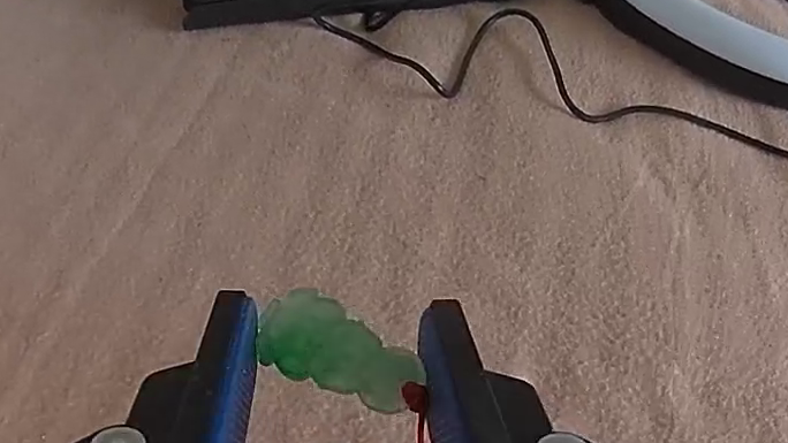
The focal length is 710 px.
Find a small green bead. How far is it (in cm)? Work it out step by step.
Position in the image: (312, 338)
Endpoints: (322, 386), (356, 318)
Apparent size = sqrt((356 - 322)^2 + (386 - 318)^2) = 76 px
Physical size: about 1.4 cm
Distance = focal length * physical size / apparent size = 710 * 1.4 / 76 = 13.1 cm
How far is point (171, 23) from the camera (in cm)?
38.7
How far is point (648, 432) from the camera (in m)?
0.22
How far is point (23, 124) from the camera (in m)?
0.33
